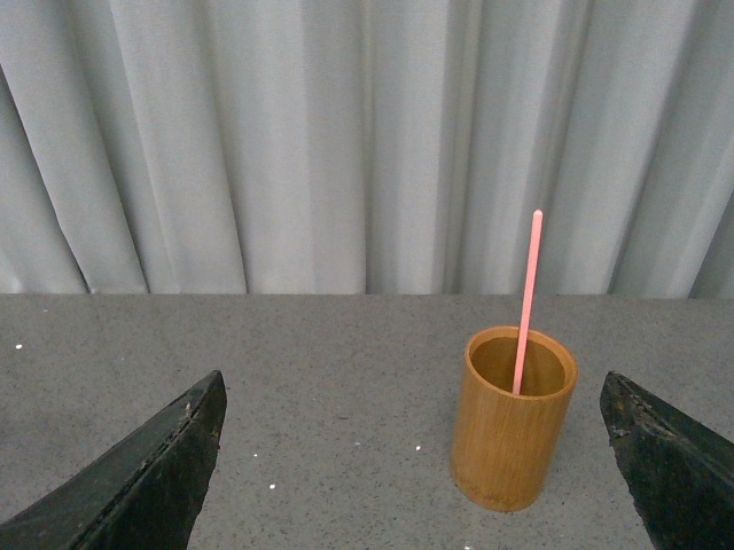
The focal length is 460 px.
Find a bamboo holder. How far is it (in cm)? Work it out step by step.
Pixel: (506, 432)
Edge pixels: (459, 402), (559, 434)
Size in pixels = √((559 − 459)² + (434 − 402)²) = 105 px
Physical size ≈ 7.5 cm
Distance = focal length × physical size / size in pixels = 460 × 7.5 / 105 = 32.9 cm
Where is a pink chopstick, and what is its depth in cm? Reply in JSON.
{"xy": [536, 228], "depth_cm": 35.9}
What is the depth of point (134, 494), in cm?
6.7
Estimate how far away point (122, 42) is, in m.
0.47
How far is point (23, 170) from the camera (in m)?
0.56
